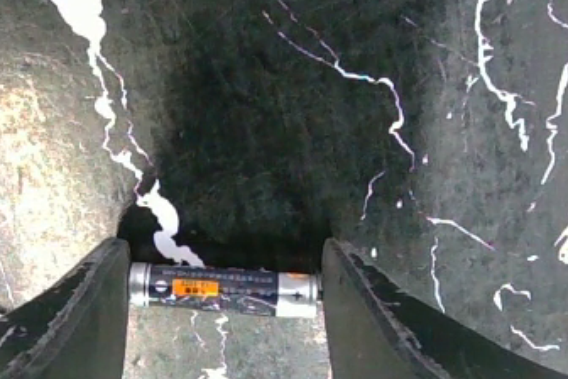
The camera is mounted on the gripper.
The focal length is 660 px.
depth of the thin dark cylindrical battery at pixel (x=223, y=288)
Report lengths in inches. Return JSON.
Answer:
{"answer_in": 5.8}
